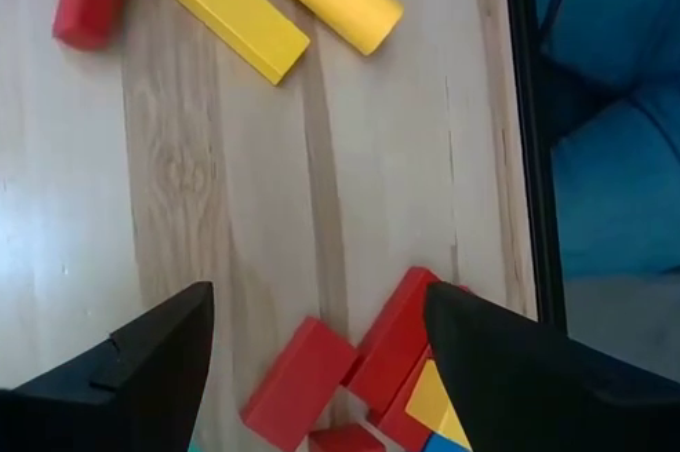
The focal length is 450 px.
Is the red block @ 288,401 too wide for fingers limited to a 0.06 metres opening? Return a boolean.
false

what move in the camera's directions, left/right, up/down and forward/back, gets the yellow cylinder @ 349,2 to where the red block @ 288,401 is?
left by 0.030 metres; down by 0.191 metres; back by 0.005 metres

